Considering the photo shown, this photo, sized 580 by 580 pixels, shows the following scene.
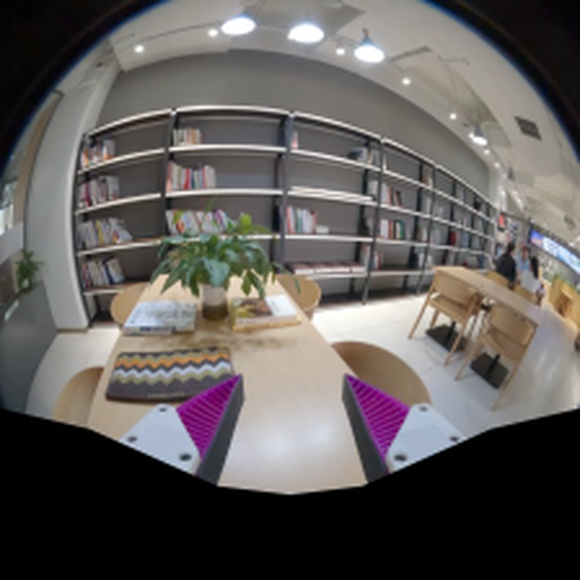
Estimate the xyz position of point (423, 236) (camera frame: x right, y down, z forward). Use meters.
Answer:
(1.886, -0.744, 2.764)

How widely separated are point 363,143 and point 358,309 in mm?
1990

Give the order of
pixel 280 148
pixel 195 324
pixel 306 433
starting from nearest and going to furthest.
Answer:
pixel 306 433 < pixel 195 324 < pixel 280 148

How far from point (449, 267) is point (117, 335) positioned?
329.6 centimetres

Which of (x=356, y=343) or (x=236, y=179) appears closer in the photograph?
(x=356, y=343)

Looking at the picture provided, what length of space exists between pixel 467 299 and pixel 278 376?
5.746 feet

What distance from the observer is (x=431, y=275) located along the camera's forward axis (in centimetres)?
339.3

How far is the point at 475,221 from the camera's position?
127.29 inches

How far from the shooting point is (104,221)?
149.0 centimetres

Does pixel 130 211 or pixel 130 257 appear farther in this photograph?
pixel 130 257

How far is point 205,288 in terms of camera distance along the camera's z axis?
0.705 meters

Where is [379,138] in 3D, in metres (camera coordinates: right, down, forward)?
(0.957, -1.624, 1.898)

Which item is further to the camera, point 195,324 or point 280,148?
point 280,148

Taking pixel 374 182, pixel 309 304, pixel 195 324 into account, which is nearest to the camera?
pixel 195 324

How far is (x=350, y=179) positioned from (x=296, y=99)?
1124mm

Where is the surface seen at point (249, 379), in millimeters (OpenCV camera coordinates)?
(-98, 217, 512)

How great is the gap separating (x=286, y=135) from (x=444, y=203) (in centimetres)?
277.4

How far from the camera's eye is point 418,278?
10.797 feet

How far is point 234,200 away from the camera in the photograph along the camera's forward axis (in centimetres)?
202.3

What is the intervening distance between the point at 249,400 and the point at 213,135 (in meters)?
2.203

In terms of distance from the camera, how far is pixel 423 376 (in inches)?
58.39

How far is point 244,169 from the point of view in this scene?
6.343 ft

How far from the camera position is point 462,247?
10.503 feet
